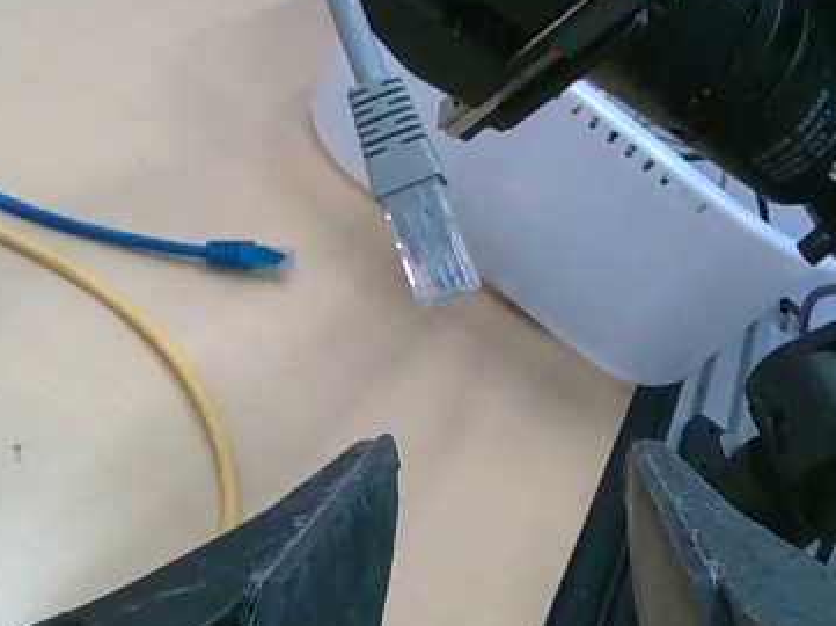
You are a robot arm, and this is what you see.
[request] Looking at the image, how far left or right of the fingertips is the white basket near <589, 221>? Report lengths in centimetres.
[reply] Right: 3.0 centimeters.
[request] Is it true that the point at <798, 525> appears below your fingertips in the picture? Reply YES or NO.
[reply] YES.
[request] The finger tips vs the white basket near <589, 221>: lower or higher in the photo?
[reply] Lower.
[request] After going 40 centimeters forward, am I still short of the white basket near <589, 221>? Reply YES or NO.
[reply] NO.
